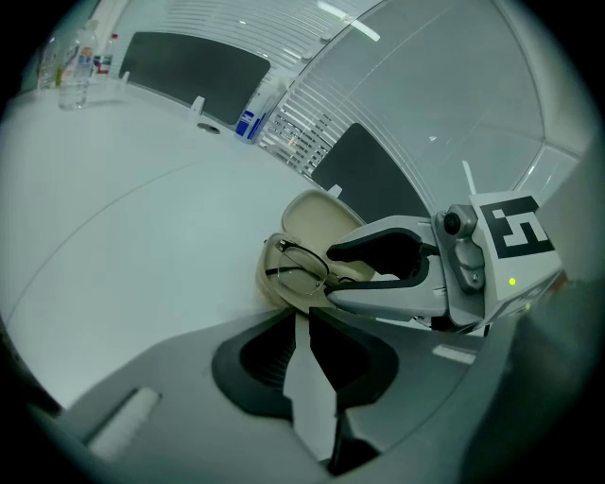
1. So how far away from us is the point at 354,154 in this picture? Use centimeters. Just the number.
41.7
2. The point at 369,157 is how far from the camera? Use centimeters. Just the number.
41.8
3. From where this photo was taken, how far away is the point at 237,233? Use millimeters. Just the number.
159
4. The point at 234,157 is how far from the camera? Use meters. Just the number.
0.283
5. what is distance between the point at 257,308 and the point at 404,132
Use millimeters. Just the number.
657
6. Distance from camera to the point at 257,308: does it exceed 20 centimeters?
No.
